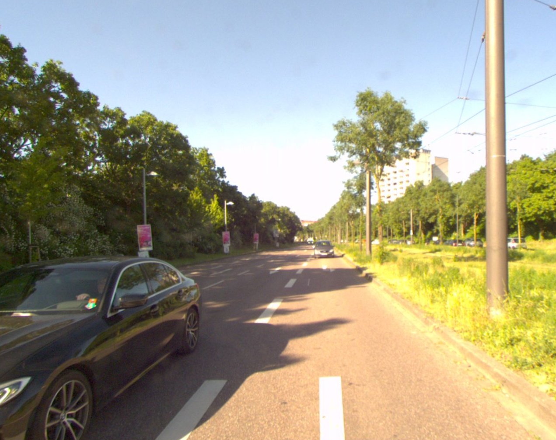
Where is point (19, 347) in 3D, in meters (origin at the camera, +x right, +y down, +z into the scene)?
(-1.99, 0.99, 3.22)

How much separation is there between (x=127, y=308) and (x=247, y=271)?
18.4 metres

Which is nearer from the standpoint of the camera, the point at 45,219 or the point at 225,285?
the point at 225,285

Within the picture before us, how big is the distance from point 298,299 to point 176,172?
21.3 meters

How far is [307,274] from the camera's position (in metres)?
19.5

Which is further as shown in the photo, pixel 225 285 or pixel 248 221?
pixel 248 221

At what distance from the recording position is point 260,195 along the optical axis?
76.5m

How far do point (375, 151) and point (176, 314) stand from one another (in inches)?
617

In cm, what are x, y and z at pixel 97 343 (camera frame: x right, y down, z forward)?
(-159, 110, 363)

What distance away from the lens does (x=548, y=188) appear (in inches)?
1767

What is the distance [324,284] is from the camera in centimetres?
1475

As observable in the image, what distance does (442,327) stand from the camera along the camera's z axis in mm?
6249

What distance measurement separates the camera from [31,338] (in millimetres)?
3487

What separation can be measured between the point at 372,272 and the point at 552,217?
1539 inches

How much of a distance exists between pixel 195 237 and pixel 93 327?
4431 centimetres

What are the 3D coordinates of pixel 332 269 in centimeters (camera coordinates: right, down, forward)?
(311, 278, 2182)

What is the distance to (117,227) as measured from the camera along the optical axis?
29.6 m

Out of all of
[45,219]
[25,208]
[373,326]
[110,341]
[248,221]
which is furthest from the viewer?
[248,221]

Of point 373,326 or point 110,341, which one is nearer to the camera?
point 110,341

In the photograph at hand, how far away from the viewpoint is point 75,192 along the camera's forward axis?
79.8ft

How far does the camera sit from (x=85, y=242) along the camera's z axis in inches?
1036

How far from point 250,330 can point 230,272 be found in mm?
14982

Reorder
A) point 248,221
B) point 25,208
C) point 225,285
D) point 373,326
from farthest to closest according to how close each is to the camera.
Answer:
point 248,221 → point 25,208 → point 225,285 → point 373,326
